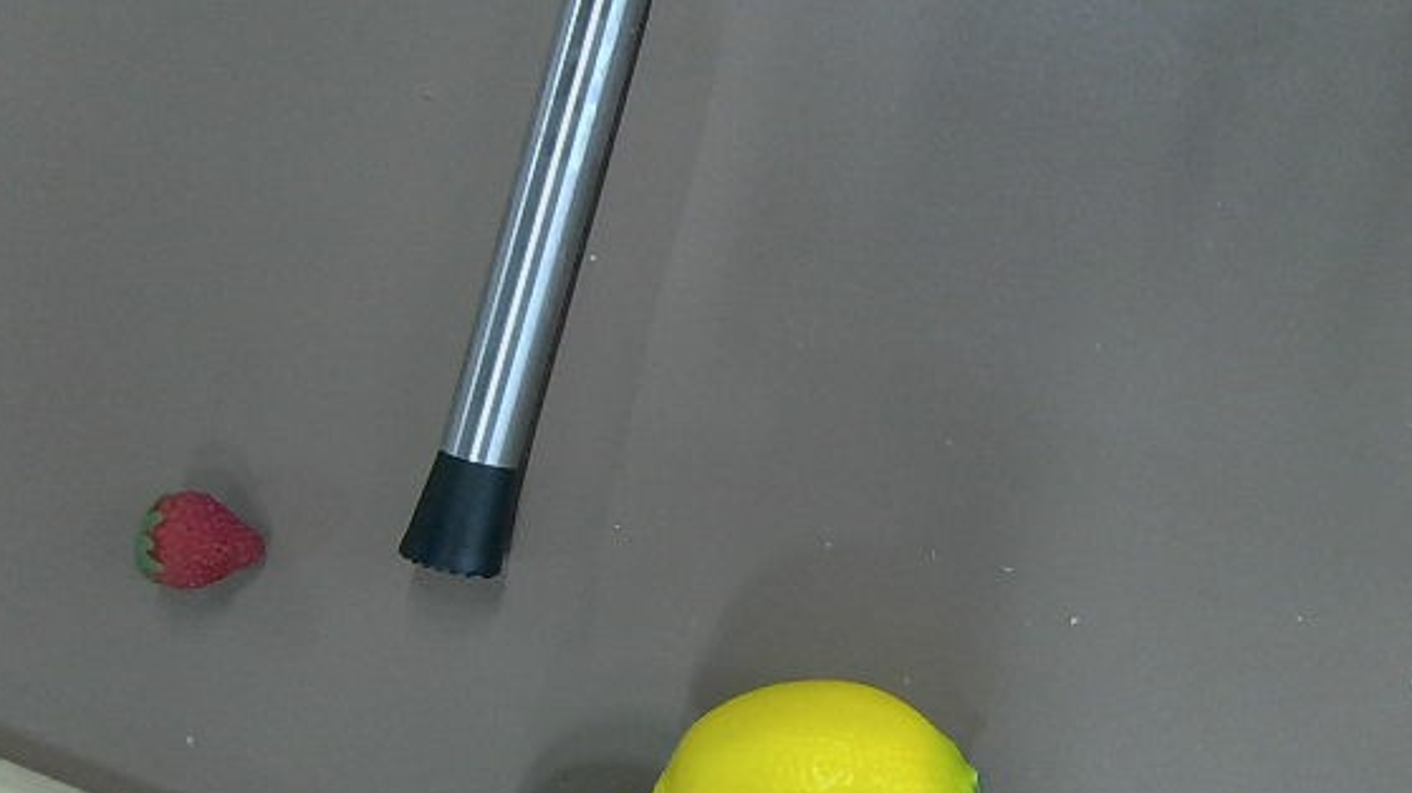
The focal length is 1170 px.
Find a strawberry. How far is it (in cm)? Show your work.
Position in the image: (193, 539)
Endpoints: (152, 506), (224, 577)
Size in the image = √((224 − 152)² + (577 − 506)²) = 101 px
Real size ≈ 3.2 cm
Distance = focal length × real size / size in the image = 1170 × 3.2 / 101 = 37.1 cm
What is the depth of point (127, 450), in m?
0.41
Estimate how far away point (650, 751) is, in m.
0.38
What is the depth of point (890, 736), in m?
0.32
